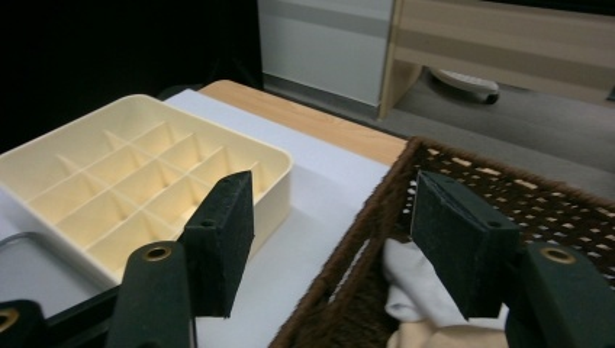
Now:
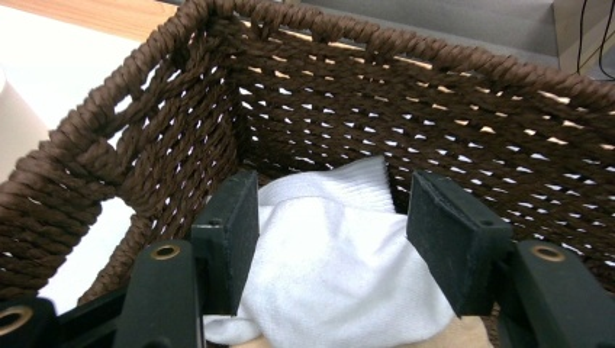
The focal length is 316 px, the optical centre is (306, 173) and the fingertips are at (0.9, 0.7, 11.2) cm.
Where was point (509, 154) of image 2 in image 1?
[584, 242]
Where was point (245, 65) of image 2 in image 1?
[423, 171]
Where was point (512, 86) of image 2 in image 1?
[582, 203]
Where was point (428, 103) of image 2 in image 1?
[531, 206]
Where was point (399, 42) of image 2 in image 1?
[518, 174]
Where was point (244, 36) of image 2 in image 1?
[429, 158]
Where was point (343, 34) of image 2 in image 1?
[488, 166]
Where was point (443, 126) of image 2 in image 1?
[538, 220]
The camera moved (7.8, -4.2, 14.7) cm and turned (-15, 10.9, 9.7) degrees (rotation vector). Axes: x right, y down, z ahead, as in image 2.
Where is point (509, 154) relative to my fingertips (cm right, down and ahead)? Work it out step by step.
Same point in image 1: (584, 242)
Lens distortion: small
With the camera's turn undone = (584, 242) rotated by (15, -10.9, -9.7) degrees = (491, 118)
Disparity in y = 118 − 154 = -36 px
Pixels from centre = 118 − 173 = -55 px
Depth = (focal length × move down − pixels from centre × move ahead) ÷ disparity = (316 × (-4.2) − (-55) × 14.7) ÷ (-36) = (-1327.2 − (-808.5)) ÷ (-36) = -518.7 ÷ (-36) = 14.4 cm
Right of the camera = (x − centre x) × depth ÷ focal length = (509 − 306) × 14.4 ÷ 316 = 9.3 cm
Down from the camera = (y − centre y) × depth ÷ focal length = (154 − 173) × 14.4 ÷ 316 = -0.9 cm
From the fingertips = (right, down, depth) − fingertips = (9.3, -0.9, 14.4) − (0.9, 0.7, 11.2) = (8.4, -1.6, 3.2) cm
If I closed now, would that point be between the fingertips? no
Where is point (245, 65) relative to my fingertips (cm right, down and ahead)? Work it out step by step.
Same point in image 1: (423, 171)
Lens distortion: small
With the camera's turn undone = (423, 171) rotated by (15, -10.9, -9.7) degrees = (353, 74)
Disparity in x = 353 − 245 = 108 px
Pixels from centre = 353 − 306 = 47 px
Depth = (focal length × move right − pixels from centre × move ahead) ÷ disparity = (316 × 7.8 − 47 × 14.7) ÷ 108 = (2464.8 − 690.9) ÷ 108 = 1773.9 ÷ 108 = 16.4 cm
Right of the camera = (x − centre x) × depth ÷ focal length = (245 − 306) × 16.4 ÷ 316 = -3.2 cm
Down from the camera = (y − centre y) × depth ÷ focal length = (65 − 173) × 16.4 ÷ 316 = -5.6 cm
From the fingertips = (right, down, depth) − fingertips = (-3.2, -5.6, 16.4) − (0.9, 0.7, 11.2) = (-4.1, -6.3, 5.2) cm
If I closed now, would that point be between the fingertips? no
